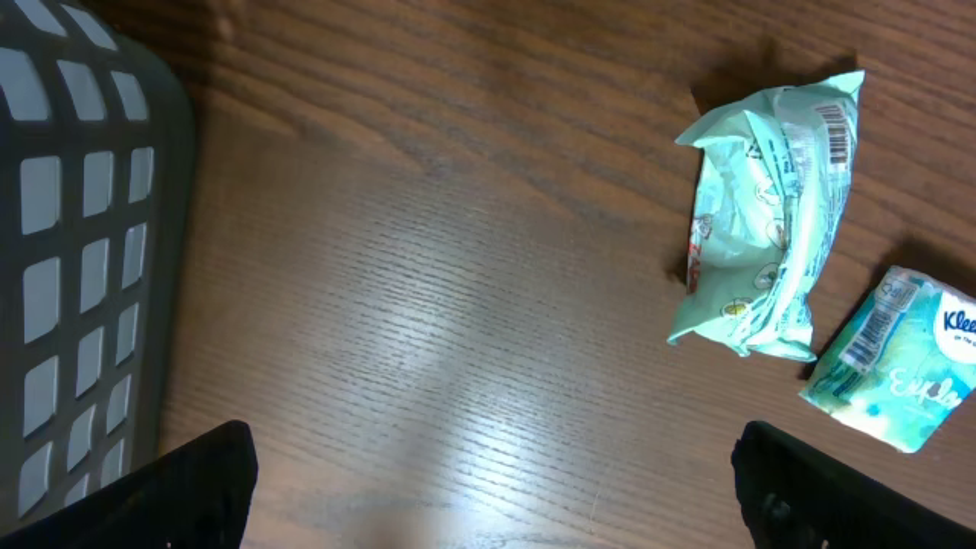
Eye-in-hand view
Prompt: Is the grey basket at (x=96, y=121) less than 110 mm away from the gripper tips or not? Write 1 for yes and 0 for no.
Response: 0

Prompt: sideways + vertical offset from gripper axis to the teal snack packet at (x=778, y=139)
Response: 107 mm right, 37 mm up

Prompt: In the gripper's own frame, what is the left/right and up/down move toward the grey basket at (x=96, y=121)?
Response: 128 mm left, 47 mm up

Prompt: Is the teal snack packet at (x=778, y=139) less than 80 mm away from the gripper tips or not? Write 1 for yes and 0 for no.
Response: 0

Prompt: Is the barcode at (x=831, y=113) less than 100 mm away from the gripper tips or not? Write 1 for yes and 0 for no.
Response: 0

